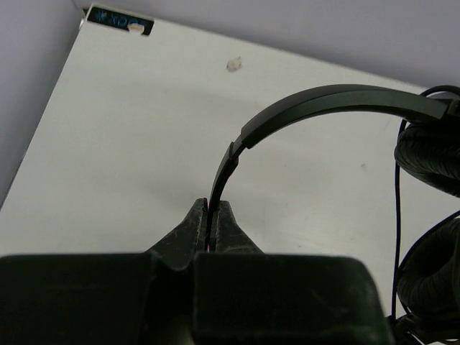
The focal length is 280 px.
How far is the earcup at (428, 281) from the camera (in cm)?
15.1
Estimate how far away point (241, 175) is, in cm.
42.4
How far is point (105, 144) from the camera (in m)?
0.42
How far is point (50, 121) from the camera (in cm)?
42.9
